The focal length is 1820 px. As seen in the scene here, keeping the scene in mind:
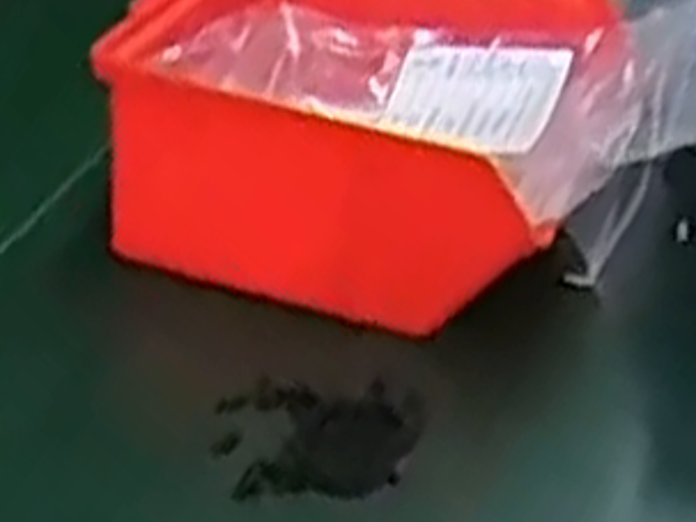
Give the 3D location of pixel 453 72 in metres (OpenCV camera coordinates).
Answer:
(0.031, -0.055, 0.538)

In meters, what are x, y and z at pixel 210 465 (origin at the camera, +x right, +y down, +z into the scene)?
(-0.035, 0.052, 0.458)

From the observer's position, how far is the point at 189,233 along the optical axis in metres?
0.494

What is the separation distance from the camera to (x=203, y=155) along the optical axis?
0.474 meters

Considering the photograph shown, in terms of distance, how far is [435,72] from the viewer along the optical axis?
539mm

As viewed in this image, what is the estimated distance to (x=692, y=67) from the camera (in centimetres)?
49.7

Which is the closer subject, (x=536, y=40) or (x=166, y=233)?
(x=166, y=233)

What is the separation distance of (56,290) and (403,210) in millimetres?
98

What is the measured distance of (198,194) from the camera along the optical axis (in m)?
0.484

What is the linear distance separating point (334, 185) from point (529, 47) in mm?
112

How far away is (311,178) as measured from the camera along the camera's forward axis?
0.467m

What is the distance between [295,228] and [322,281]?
0.059 ft

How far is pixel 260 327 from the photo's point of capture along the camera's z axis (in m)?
0.495

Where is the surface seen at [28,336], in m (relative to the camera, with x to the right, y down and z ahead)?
(-0.084, 0.020, 0.475)

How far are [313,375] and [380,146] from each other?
6.3 cm

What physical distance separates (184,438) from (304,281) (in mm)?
56

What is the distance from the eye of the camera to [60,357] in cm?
47.6

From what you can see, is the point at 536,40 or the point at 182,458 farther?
the point at 536,40

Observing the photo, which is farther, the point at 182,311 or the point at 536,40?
the point at 536,40

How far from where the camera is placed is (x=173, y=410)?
470mm

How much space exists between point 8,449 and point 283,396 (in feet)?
0.237
